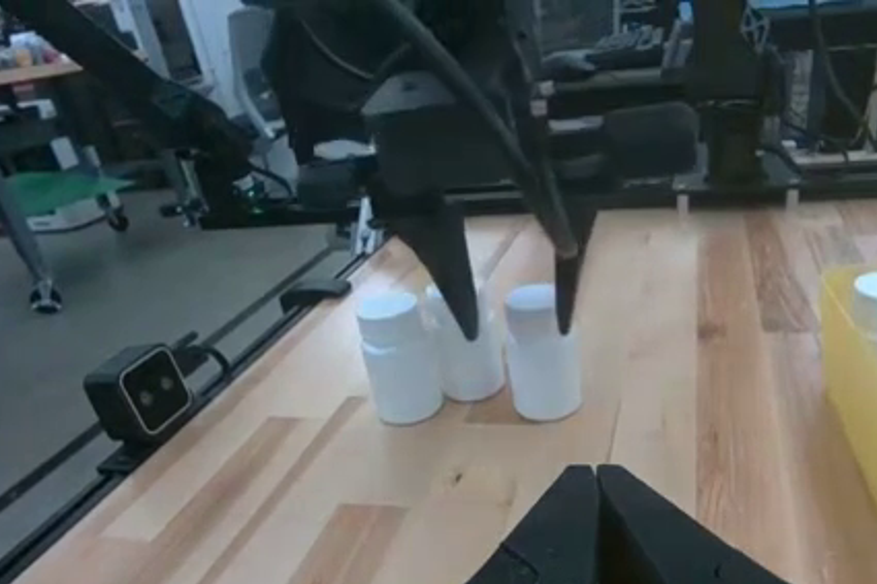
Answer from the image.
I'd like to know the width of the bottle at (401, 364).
About 3.9 centimetres across.

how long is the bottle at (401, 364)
Looks like 7.7 centimetres.

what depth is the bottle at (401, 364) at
38.0 centimetres, roughly.

